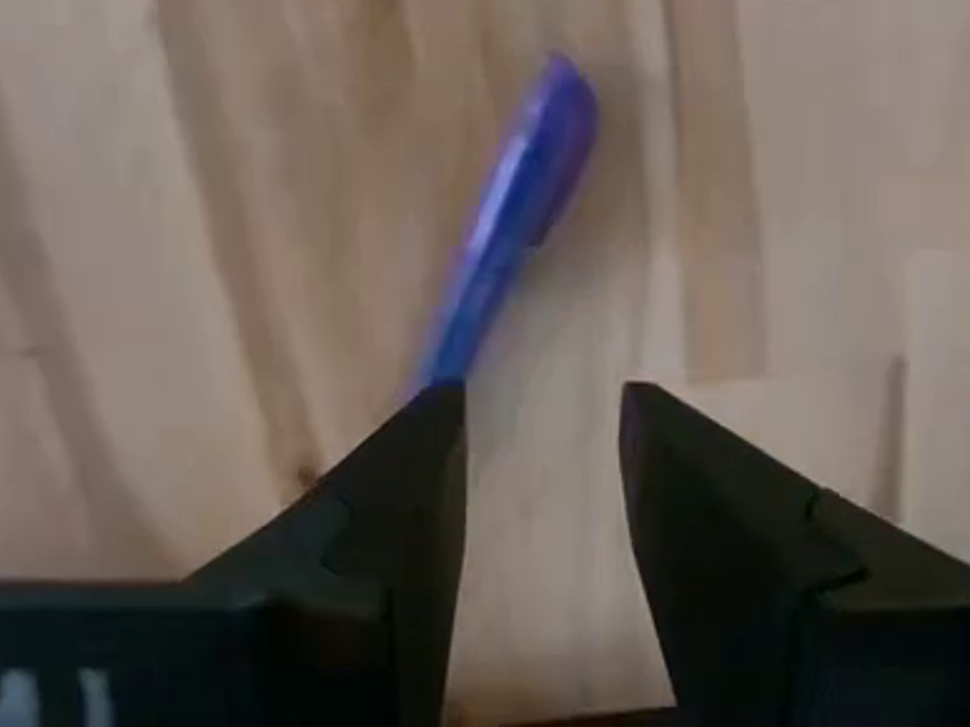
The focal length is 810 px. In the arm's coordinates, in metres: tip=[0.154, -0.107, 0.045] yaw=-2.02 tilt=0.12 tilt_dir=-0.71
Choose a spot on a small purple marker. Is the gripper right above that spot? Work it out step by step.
Small purple marker: at (512, 214)
Spot straight below the gripper: (527, 316)
Gap right in the image ≈ -0.003 m
Gap up in the image ≈ 0.021 m
Image right, in the arm's axes = (cos(yaw), sin(yaw)) = (cos(-2.02), sin(-2.02)) = (-0.434, -0.901)
Image up, in the arm's axes = (-sin(yaw), cos(yaw)) = (0.901, -0.434)
Move = gap right × image right + gap up × image up = -0.003 × (-0.434, -0.901) + 0.021 × (0.901, -0.434) = (0.020, -0.006) m
Goal = tip + move = (0.154, -0.107) + (0.020, -0.006) = (0.174, -0.113) m
Distance to move = √(0.020² + (-0.006)²) = 0.021 m
Lined up (within 0.02 m)? 0.021 ≥ 0.02, so no
